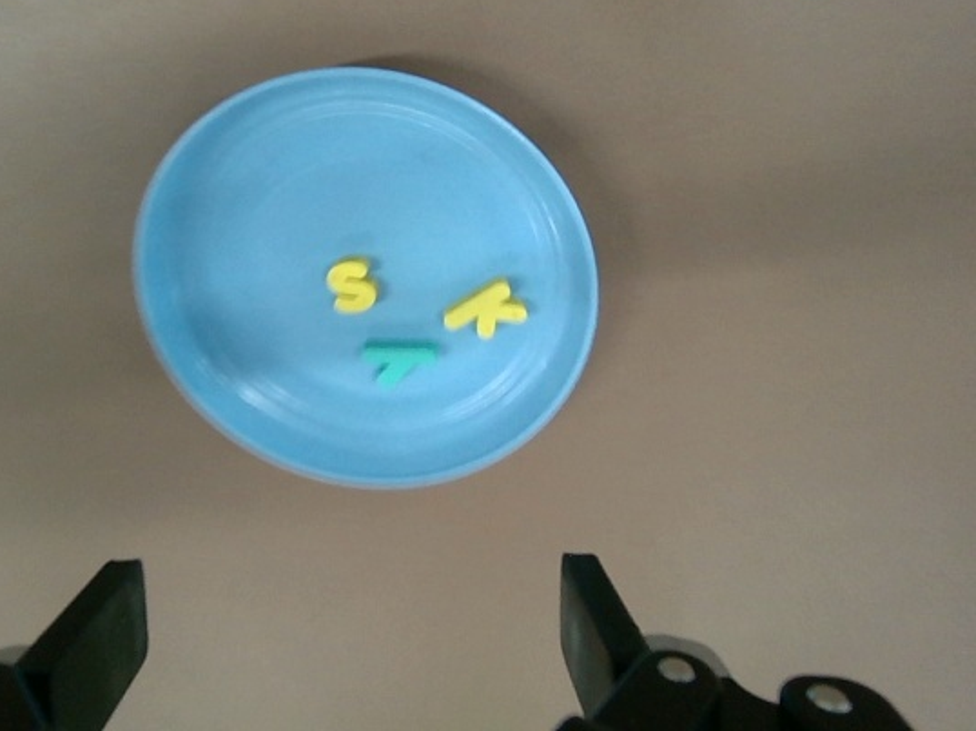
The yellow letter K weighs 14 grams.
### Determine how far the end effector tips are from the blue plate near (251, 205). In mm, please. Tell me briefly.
About 181 mm straight-line.

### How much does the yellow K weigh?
14 grams.

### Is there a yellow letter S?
Yes, there is.

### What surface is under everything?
It is a plain, smooth tan or brownish surface.

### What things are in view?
A blue plate, two yellow letters, a green letter-like piece, and black gripper fingers are in view.

